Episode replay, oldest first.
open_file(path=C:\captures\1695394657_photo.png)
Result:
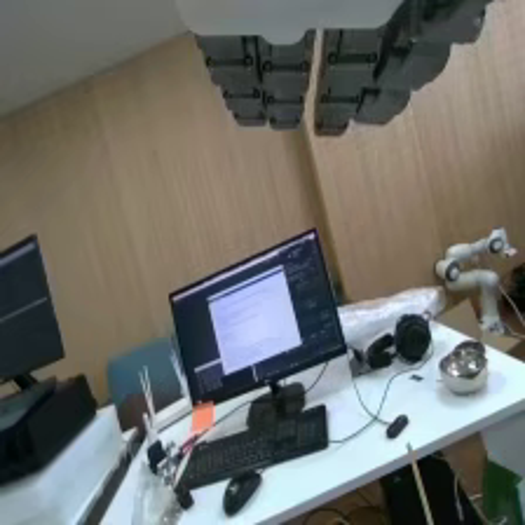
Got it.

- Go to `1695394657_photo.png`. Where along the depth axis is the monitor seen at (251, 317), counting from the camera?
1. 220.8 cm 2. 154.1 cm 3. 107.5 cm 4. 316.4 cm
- 3.
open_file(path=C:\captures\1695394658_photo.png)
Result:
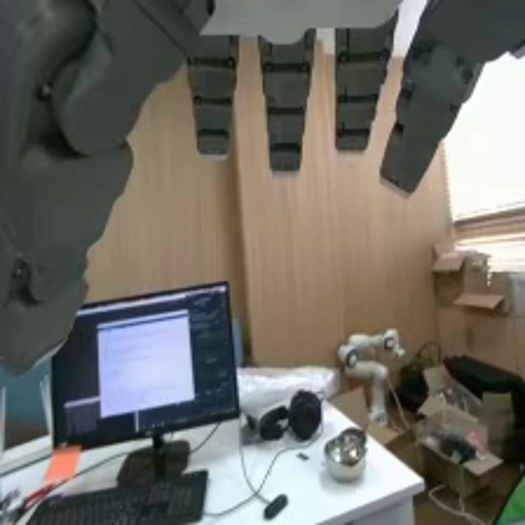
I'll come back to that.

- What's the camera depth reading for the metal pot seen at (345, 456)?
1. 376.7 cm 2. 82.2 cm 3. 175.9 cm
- 2.
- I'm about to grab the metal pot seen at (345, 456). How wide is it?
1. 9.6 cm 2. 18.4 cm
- 1.
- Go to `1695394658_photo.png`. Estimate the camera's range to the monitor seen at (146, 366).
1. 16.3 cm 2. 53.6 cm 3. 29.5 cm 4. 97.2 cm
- 4.
